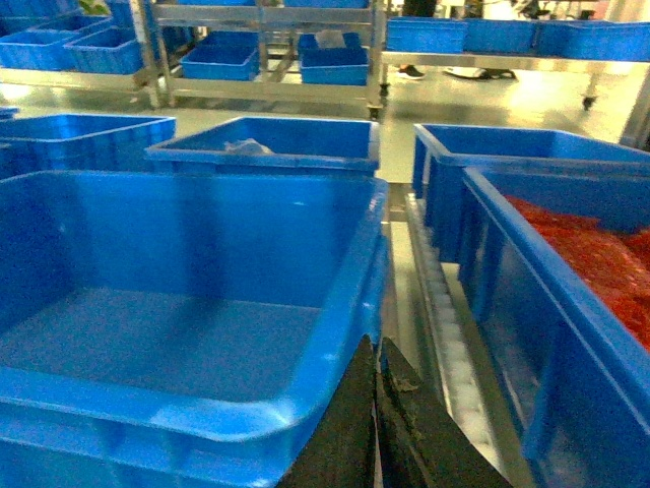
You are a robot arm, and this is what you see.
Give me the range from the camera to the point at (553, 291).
0.263 m
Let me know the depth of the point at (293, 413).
0.132 m
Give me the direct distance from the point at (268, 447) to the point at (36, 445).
0.091 m
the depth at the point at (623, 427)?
0.208 m
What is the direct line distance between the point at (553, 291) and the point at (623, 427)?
0.085 m
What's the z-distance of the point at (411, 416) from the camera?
0.072 m
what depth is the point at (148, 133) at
0.929 m
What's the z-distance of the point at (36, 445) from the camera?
0.155 m
